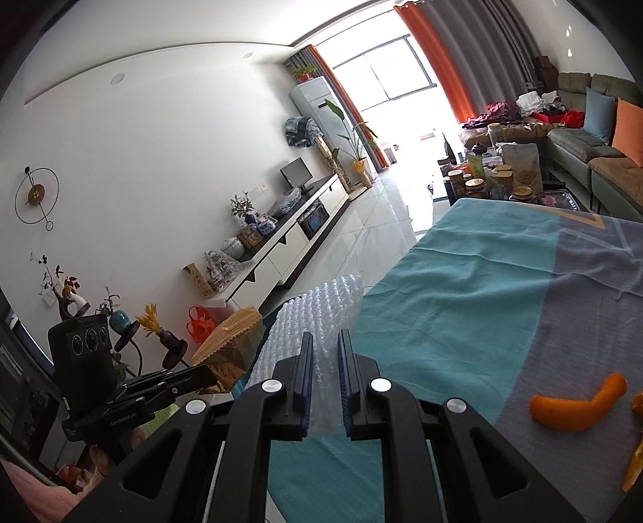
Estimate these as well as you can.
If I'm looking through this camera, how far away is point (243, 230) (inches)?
78.4 in
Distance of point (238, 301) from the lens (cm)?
165.2 cm
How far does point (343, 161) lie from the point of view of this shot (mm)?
3096 mm
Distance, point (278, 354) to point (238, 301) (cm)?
163.1 cm
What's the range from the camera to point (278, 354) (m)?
0.130 m
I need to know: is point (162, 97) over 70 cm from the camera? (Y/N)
Y
